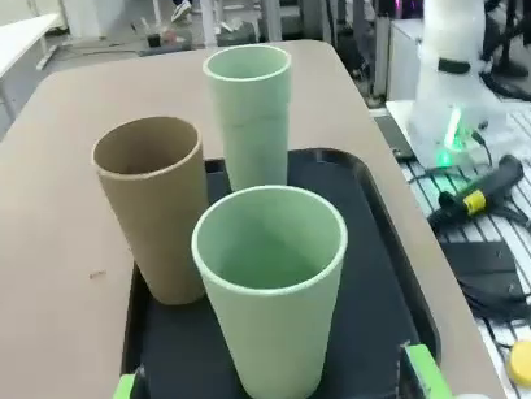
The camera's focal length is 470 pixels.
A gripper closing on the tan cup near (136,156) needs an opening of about 7.1 cm.
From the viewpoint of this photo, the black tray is 40.4 cm away.
